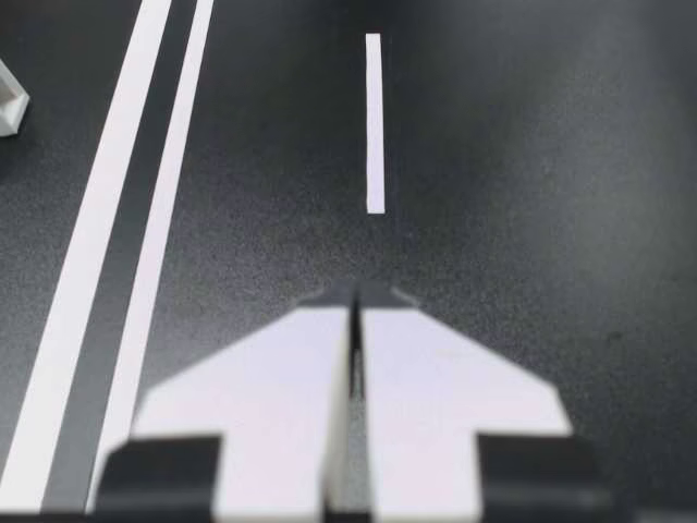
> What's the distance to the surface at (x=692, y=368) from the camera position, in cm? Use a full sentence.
Along the camera's viewing axis, the surface at (x=692, y=368) is 28.7 cm out.
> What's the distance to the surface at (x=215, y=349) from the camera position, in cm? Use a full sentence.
Along the camera's viewing axis, the surface at (x=215, y=349) is 29.9 cm out.
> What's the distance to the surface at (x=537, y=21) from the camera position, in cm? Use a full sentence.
Along the camera's viewing axis, the surface at (x=537, y=21) is 41.2 cm out.
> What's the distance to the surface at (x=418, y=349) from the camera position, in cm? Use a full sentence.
Along the camera's viewing axis, the surface at (x=418, y=349) is 8.0 cm out.
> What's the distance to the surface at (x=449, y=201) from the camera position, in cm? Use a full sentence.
Along the camera's viewing axis, the surface at (x=449, y=201) is 33.9 cm out.
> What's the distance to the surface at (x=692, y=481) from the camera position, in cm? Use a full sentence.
Along the camera's viewing axis, the surface at (x=692, y=481) is 26.1 cm out.
